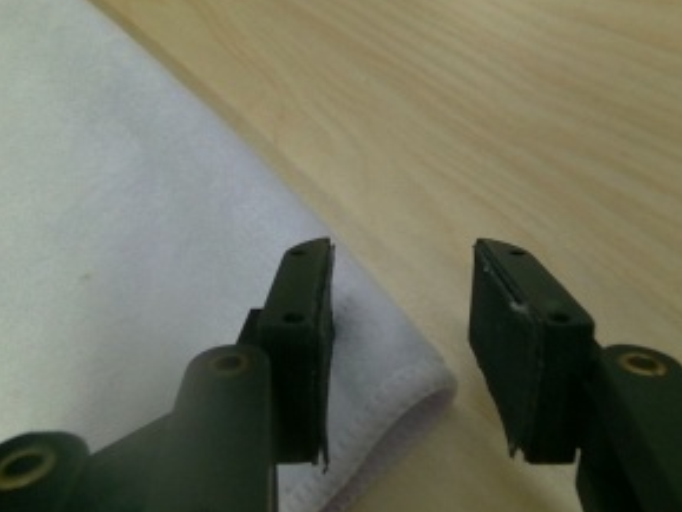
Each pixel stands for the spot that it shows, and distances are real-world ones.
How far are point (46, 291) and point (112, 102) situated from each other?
0.076 m

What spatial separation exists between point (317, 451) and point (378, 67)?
0.140 meters

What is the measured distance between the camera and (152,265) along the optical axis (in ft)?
0.518

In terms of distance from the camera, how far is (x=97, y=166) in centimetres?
18.4

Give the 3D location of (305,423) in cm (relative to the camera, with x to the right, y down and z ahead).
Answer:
(-0.5, 2.5, 7.6)

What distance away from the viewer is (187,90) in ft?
0.609

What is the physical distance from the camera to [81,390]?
0.138m

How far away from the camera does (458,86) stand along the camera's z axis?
168mm

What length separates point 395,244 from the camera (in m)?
0.148

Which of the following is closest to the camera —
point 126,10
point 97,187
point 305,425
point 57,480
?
point 57,480

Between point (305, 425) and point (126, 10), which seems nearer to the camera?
point (305, 425)

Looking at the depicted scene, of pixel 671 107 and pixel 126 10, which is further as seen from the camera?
pixel 126 10

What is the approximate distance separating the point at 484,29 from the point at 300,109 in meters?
0.070

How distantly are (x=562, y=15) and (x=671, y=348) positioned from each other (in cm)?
11.7

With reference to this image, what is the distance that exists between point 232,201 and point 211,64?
0.072 meters

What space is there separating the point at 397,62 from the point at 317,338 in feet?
0.433

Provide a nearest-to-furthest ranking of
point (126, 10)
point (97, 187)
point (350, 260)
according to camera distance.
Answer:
point (350, 260) < point (97, 187) < point (126, 10)

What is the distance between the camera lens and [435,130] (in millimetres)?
162

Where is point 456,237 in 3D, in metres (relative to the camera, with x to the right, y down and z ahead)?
(0.033, -0.005, 0.145)

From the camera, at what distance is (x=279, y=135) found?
0.571 feet

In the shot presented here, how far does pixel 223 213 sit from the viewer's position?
155 millimetres

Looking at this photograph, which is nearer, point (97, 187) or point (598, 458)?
point (598, 458)

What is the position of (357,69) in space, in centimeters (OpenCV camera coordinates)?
(0.6, -6.6, 18.0)
